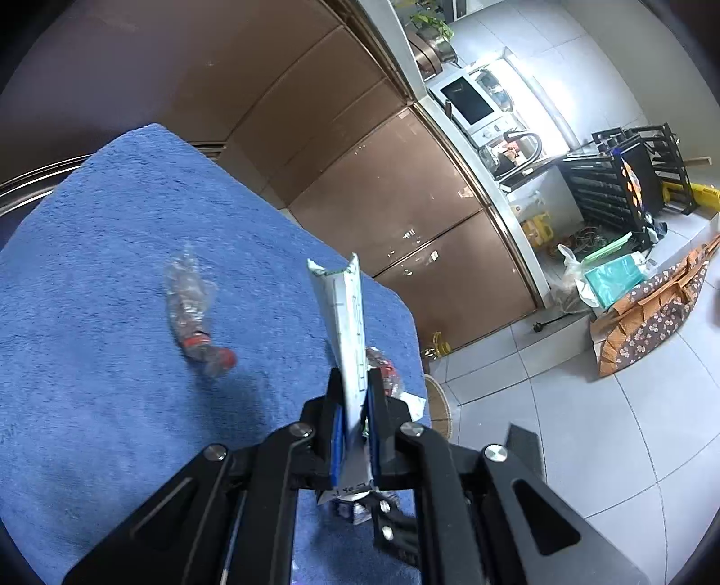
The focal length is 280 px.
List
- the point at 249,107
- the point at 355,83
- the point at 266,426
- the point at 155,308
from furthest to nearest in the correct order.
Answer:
the point at 355,83 > the point at 249,107 > the point at 266,426 > the point at 155,308

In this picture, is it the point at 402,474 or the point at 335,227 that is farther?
the point at 335,227

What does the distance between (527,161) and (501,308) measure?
0.76 metres

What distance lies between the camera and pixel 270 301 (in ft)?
0.95

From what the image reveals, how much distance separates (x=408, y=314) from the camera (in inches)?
21.46

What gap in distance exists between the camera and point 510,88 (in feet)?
3.46

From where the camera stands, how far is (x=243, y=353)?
0.769 ft

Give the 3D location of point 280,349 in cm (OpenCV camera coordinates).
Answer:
(-7.7, 4.7, 27.0)

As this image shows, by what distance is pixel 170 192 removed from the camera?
0.759 ft

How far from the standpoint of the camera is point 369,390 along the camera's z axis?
0.10m

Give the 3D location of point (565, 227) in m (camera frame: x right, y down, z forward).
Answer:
(1.158, -0.412, 1.164)

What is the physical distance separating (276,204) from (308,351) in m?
0.83

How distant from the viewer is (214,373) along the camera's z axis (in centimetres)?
16.7

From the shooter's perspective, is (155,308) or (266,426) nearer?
(155,308)

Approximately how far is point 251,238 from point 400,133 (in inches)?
30.39

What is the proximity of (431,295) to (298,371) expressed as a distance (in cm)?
85.3

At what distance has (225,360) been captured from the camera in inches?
6.64
